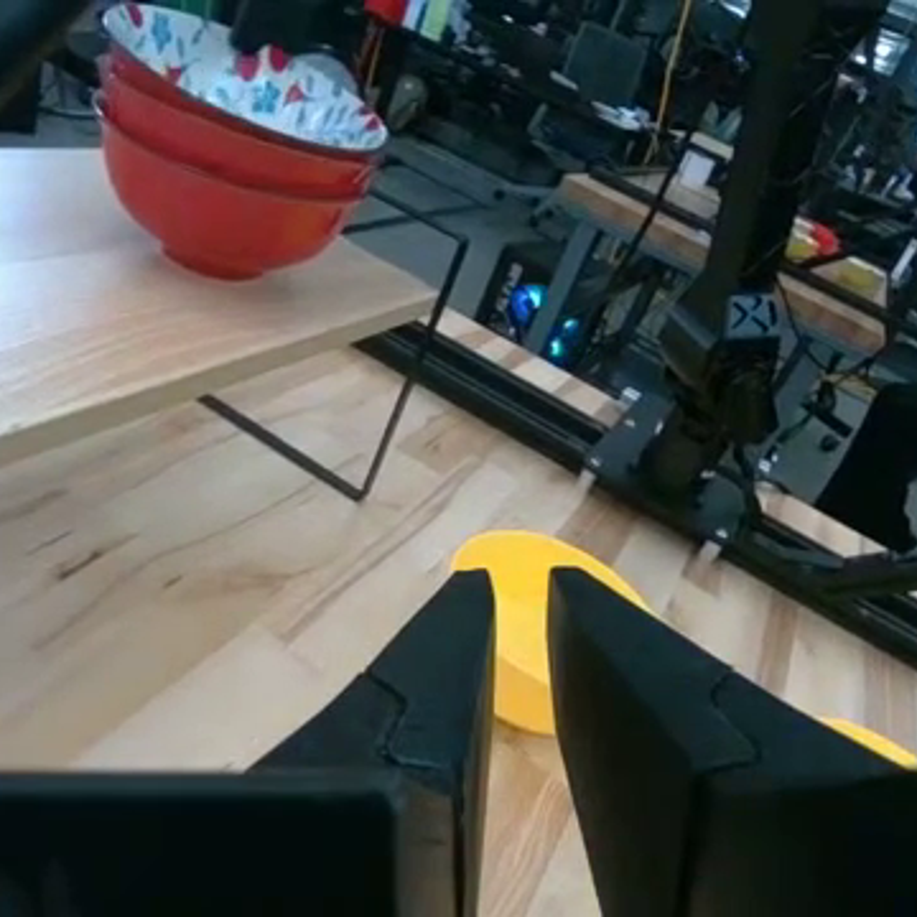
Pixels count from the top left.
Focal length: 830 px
vertical TCP jog to the top bowl at (261,87) in wrist frame: up: 9.0 cm
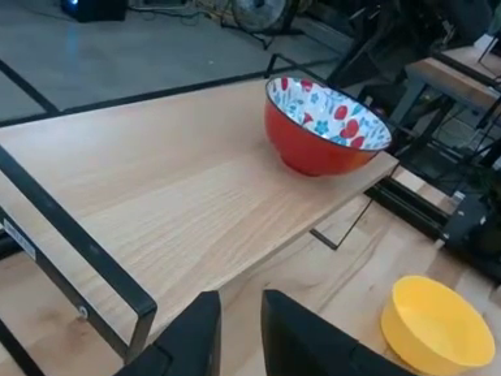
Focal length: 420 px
vertical TCP jog to the bowl at (316,150) in wrist frame: up: 0.5 cm
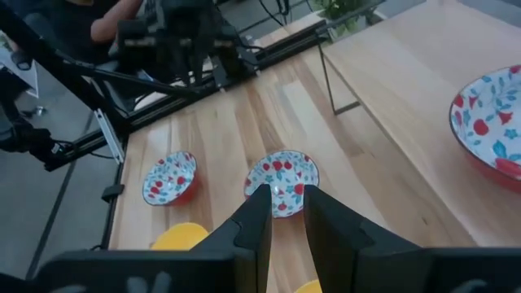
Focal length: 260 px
vertical TCP jog to the top floral bowl at (485,108) in wrist frame: up: 0.8 cm
